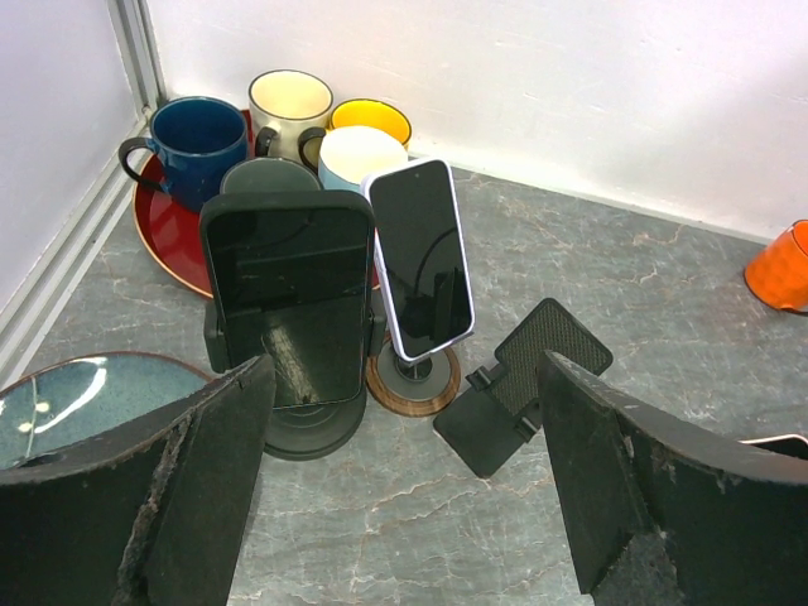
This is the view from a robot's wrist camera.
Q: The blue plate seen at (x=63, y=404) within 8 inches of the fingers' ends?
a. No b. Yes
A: a
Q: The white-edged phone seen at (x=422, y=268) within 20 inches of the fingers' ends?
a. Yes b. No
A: a
